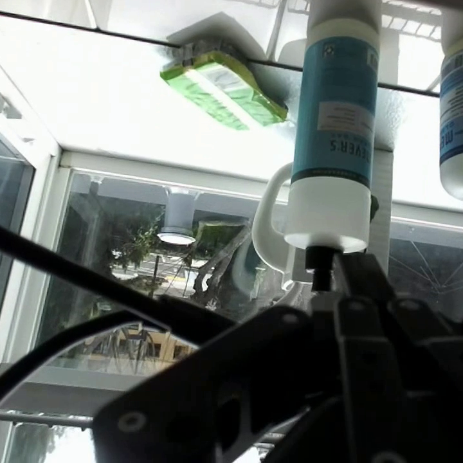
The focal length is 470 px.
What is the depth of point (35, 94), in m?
0.513
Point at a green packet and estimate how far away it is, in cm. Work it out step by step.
Position in the image: (224, 89)
Opposite edges: (178, 49), (276, 123)
Size in the image = sqrt((276 - 178)**2 + (123 - 49)**2) = 123 px
Physical size ~ 12.2 cm
Distance = focal length * physical size / size in the image = 470 * 12.2 / 123 = 46.6 cm
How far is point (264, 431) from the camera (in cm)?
11.4
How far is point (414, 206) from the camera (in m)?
0.746
